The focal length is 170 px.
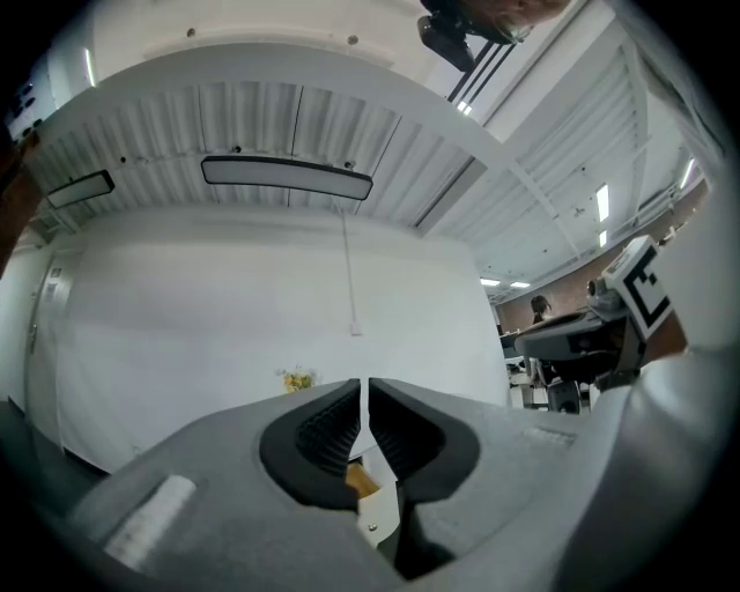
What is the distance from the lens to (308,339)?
120.7 centimetres

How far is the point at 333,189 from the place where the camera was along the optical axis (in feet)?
3.86

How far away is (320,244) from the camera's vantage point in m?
1.58

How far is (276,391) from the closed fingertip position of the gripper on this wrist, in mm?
1228

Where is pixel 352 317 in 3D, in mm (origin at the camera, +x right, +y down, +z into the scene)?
(-142, 191, 1404)

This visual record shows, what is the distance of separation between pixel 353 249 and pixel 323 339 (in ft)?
3.02

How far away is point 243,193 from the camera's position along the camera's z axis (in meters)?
1.37

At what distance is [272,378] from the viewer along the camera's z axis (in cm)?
101.1

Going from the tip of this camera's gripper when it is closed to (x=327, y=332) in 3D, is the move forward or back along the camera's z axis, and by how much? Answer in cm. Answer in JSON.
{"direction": "forward", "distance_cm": 117.1}

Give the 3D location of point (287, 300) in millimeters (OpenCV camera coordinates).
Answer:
(-628, 47, 1262)

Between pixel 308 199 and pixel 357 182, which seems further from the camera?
pixel 308 199

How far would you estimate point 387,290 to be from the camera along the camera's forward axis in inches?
64.67

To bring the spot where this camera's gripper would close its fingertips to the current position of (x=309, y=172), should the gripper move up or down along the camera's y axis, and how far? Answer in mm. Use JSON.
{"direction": "up", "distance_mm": 883}

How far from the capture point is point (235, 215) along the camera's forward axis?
136.6cm

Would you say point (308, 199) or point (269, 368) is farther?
point (308, 199)

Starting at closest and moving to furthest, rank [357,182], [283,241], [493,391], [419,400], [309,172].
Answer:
[419,400]
[309,172]
[357,182]
[283,241]
[493,391]

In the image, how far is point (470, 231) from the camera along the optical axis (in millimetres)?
2416

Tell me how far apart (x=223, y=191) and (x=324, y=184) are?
113.4 centimetres

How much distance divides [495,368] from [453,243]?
1.86 metres

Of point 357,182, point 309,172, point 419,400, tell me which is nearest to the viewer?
point 419,400

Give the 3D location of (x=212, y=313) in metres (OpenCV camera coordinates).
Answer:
(-1.131, 0.144, 1.002)

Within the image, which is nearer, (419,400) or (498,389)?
(419,400)

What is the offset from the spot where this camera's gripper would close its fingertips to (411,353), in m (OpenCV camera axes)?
(0.357, 0.469, 1.357)

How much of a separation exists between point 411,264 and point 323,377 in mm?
1446

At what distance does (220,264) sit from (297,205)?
0.98m

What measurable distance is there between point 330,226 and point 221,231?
1.05m

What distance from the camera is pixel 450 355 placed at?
1614mm
